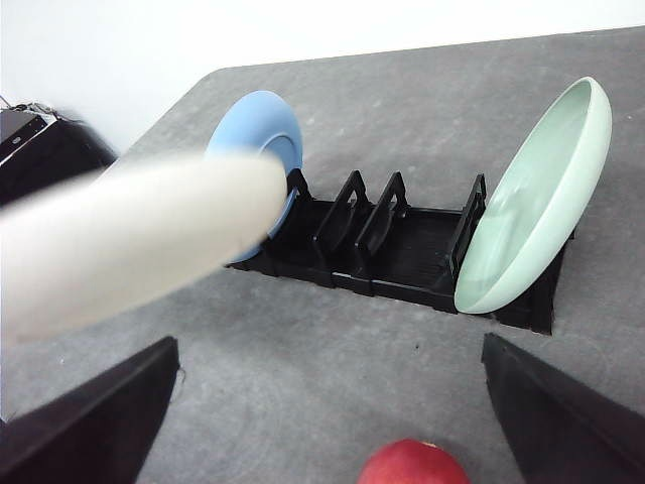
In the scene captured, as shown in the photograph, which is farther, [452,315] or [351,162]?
[351,162]

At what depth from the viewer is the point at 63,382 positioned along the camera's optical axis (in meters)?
0.561

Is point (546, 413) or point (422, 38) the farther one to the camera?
point (422, 38)

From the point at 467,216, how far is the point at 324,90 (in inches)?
18.87

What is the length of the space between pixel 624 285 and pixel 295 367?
0.302 meters

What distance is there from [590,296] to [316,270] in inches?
10.16

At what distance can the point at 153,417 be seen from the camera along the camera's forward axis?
0.110 metres

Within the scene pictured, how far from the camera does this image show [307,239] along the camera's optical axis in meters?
0.552

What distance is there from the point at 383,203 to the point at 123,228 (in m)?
0.256

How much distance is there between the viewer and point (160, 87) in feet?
3.993

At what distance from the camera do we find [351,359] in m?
0.436

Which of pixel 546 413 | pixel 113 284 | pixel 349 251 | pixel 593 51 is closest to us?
pixel 546 413

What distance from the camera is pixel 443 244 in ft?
1.564

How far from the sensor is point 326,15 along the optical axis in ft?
2.663

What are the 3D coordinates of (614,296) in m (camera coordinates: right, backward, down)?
(0.236, -0.382, 0.047)

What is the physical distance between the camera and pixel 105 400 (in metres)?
0.089

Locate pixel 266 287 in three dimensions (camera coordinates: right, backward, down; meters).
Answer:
(-0.076, -0.538, 0.056)

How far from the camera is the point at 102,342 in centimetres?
58.4

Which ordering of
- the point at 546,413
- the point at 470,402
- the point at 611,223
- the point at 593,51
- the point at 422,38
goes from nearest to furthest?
the point at 546,413 → the point at 470,402 → the point at 611,223 → the point at 593,51 → the point at 422,38

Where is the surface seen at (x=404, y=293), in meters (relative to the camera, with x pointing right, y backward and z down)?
(0.072, -0.448, 0.052)

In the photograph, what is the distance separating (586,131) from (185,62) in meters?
1.022

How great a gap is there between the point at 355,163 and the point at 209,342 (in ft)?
0.997
